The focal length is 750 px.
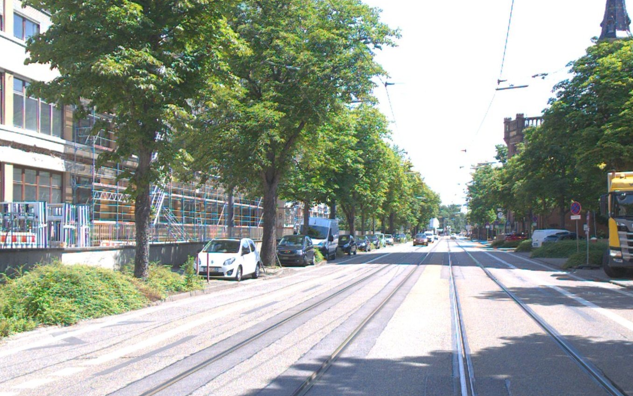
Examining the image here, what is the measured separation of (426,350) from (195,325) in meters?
4.66

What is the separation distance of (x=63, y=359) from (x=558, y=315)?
354 inches

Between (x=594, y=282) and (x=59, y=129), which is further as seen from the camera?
(x=59, y=129)

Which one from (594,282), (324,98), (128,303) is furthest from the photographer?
(324,98)

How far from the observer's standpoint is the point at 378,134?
60190 millimetres

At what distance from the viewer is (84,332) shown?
12.6 metres

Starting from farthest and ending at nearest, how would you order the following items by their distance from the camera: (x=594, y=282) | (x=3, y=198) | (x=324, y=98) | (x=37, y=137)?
1. (x=37, y=137)
2. (x=3, y=198)
3. (x=324, y=98)
4. (x=594, y=282)

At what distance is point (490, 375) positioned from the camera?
811 cm

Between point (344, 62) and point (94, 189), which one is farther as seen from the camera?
point (94, 189)

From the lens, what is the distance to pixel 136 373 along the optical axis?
8446 mm

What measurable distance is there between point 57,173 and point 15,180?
322 centimetres

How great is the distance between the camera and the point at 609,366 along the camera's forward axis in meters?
8.64

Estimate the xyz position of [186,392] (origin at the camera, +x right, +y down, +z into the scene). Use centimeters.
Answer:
(-128, 182, 739)

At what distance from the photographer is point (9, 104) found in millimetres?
36940

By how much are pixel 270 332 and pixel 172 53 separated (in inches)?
471

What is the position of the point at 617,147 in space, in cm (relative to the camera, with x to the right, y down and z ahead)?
(1375, -221, 3415)

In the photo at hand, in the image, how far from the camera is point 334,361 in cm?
877

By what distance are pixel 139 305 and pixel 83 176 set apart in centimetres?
2913

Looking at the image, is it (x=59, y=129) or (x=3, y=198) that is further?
(x=59, y=129)

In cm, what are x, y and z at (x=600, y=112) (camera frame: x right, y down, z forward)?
(1426, -410, 3765)

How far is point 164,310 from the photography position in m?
15.6

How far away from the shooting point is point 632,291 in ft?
68.0

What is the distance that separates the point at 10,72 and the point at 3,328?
27651 millimetres
